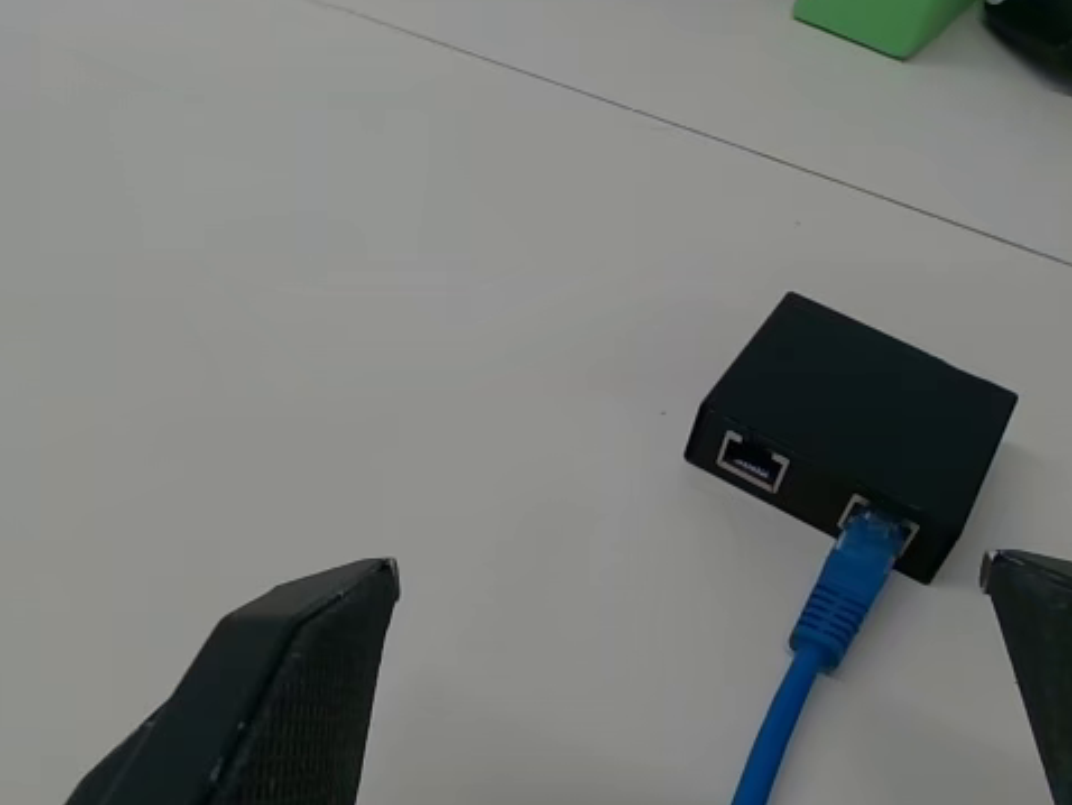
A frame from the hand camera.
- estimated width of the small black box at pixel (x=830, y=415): 0.06 meters
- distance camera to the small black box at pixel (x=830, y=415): 0.18 meters
